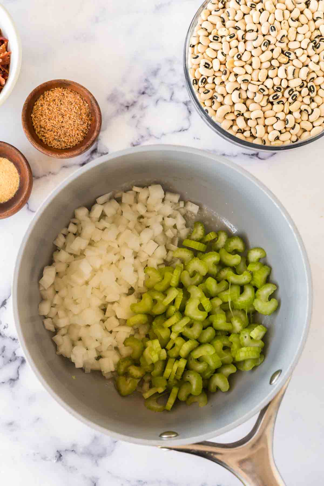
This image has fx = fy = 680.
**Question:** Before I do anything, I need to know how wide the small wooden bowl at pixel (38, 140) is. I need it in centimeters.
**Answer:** 6.2 centimeters

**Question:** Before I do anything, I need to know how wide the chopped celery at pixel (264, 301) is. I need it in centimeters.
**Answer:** 1.7 centimeters

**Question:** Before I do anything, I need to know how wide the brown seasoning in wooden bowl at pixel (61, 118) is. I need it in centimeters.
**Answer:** 4.8 centimeters

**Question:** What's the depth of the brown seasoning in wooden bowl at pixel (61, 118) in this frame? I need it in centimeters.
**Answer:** 53.0 centimeters

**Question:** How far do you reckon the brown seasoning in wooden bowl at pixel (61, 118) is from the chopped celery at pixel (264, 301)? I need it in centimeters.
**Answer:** 21.0 centimeters

